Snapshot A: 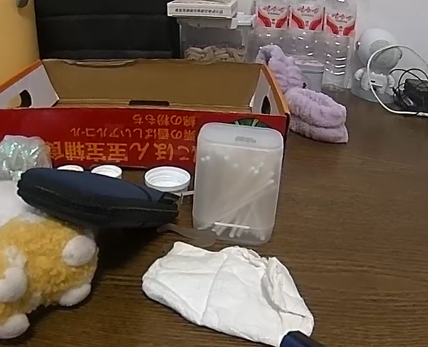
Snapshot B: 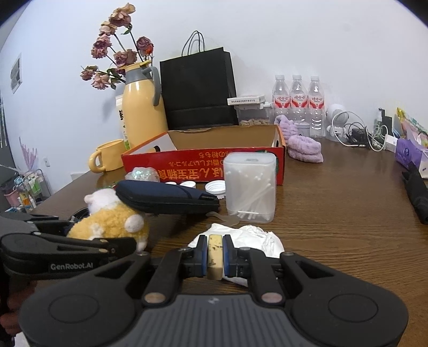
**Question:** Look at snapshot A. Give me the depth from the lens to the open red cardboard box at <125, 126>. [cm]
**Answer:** 41.2

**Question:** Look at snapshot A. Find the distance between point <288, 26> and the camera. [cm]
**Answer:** 73.9

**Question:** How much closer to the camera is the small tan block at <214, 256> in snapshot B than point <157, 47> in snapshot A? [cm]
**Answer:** 59.2

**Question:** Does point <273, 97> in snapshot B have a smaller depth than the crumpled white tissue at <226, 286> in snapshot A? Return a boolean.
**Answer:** False

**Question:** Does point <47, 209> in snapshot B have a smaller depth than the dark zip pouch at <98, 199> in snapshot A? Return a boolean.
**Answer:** False

